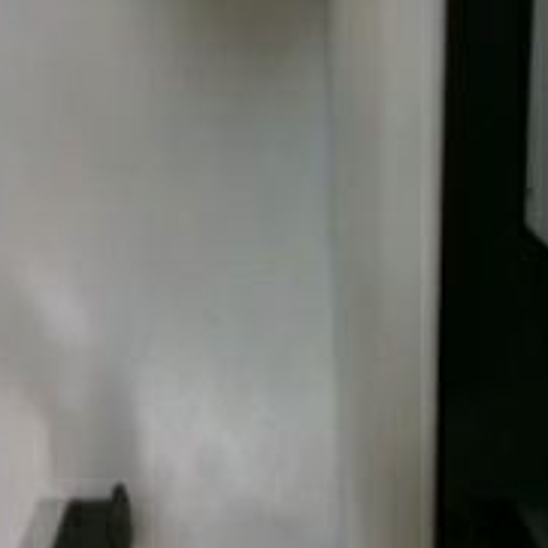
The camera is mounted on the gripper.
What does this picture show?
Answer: It is a blurry close view of a pale, slightly shiny surface with an upright pale edge, a dark area to the right of it and a small dark object at the bottom left.
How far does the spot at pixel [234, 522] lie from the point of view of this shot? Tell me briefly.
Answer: Around 9.0 cm.
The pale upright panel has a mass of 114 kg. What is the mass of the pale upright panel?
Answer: The pale upright panel has a mass of 114 kg.
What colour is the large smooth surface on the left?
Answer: Pale grey or off-white
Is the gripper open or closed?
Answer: It isn't clear whether the gripper is open or closed, because only a small dark part that may belong to it shows at the bottom edge.
